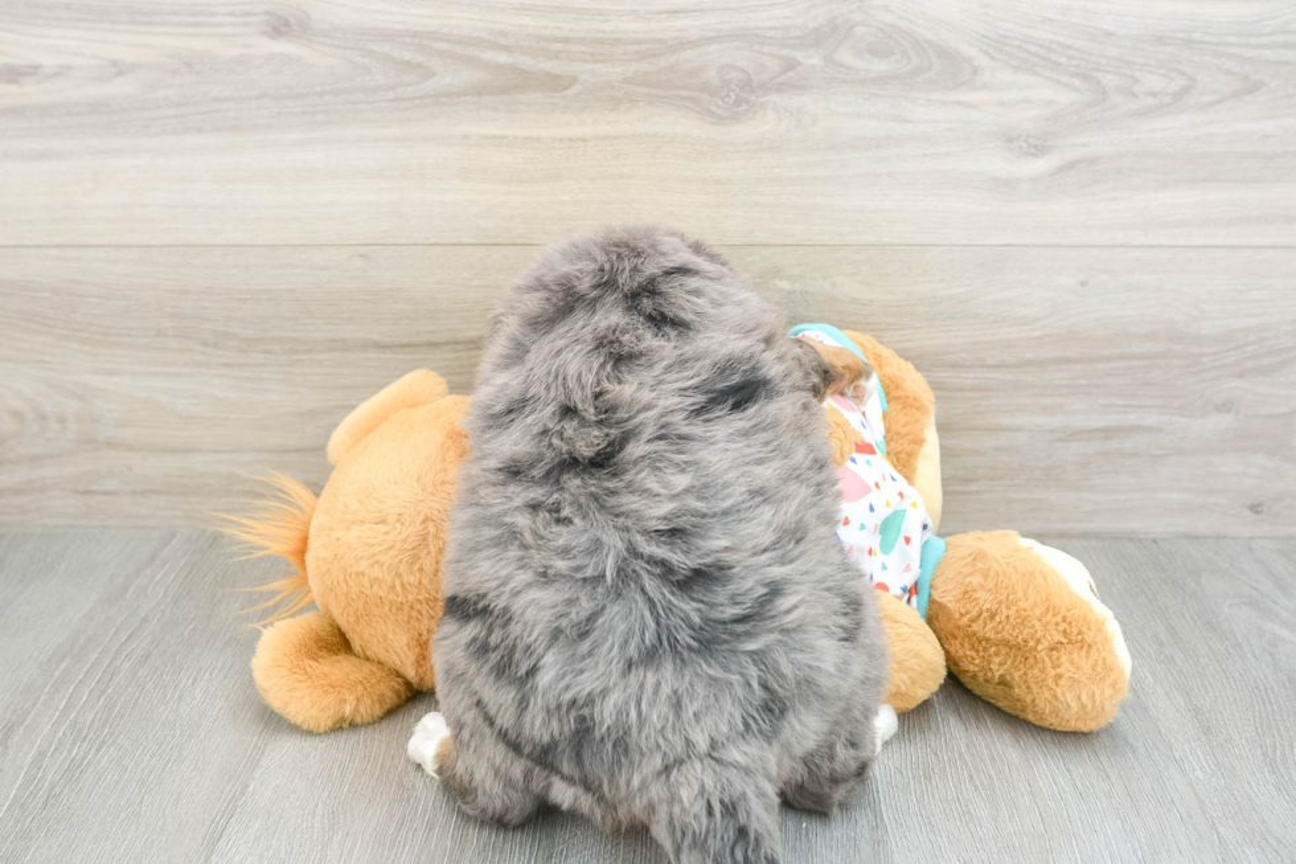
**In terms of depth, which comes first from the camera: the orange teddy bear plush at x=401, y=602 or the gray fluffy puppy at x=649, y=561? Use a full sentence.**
Comparing the orange teddy bear plush at x=401, y=602 with the gray fluffy puppy at x=649, y=561, the nearer to the camera is the gray fluffy puppy.

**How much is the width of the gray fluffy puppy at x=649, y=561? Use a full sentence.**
In reality, the gray fluffy puppy at x=649, y=561 is 16.1 cm wide.

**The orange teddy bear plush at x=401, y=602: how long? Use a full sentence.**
In the real world, the longest dimension of the orange teddy bear plush at x=401, y=602 is about 45.3 cm.

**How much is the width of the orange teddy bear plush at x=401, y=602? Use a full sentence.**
Measured across, the orange teddy bear plush at x=401, y=602 comes to 28.2 cm.

